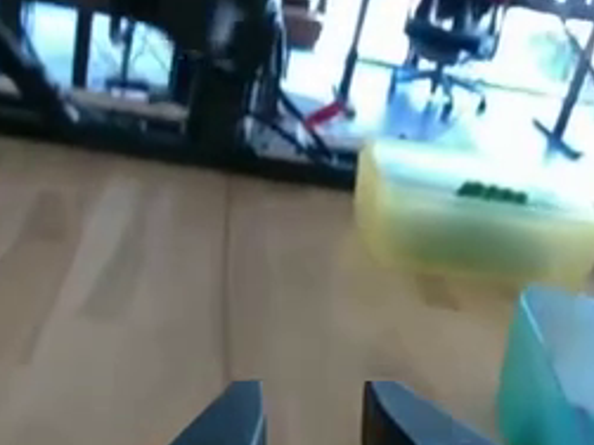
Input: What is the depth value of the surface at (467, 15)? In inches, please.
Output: 170.6 inches
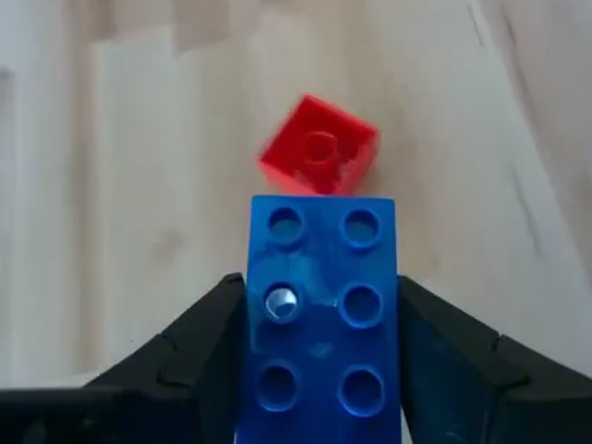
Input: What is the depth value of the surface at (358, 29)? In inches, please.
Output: 7.8 inches
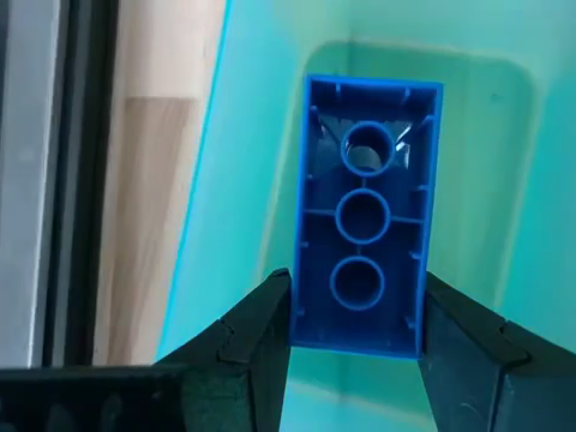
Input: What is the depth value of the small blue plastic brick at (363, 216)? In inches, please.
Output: 3.7 inches
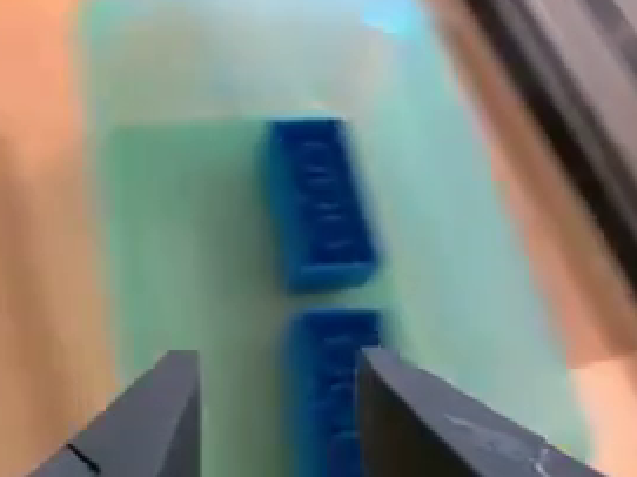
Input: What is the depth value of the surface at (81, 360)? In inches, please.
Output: 10.0 inches
